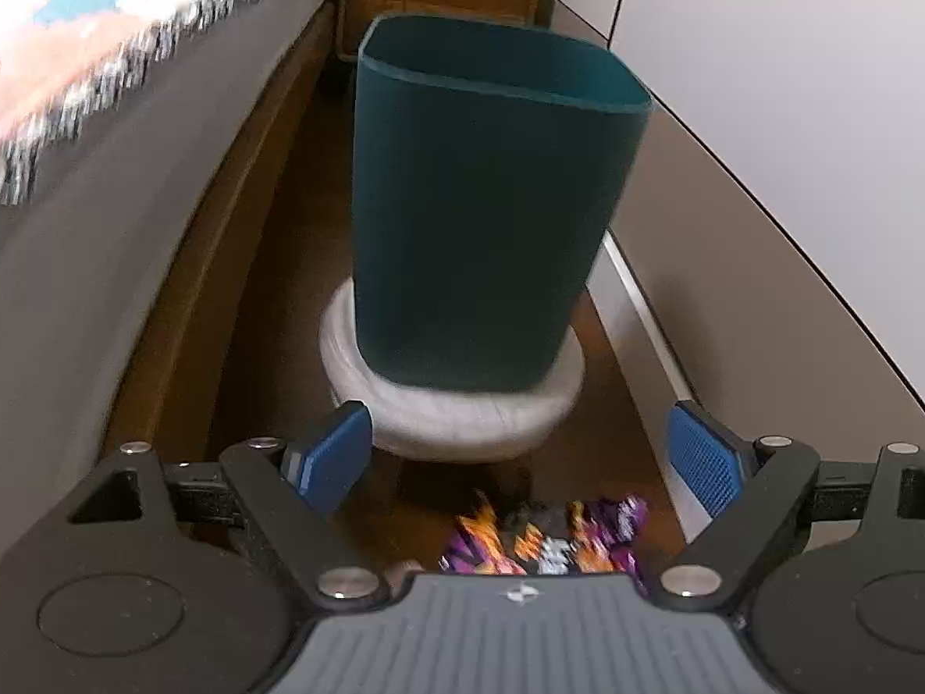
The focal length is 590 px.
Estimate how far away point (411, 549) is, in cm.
53.6
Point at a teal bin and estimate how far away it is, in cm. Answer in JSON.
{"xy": [493, 139], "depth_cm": 37.3}
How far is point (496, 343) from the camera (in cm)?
49.3
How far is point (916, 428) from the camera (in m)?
0.340
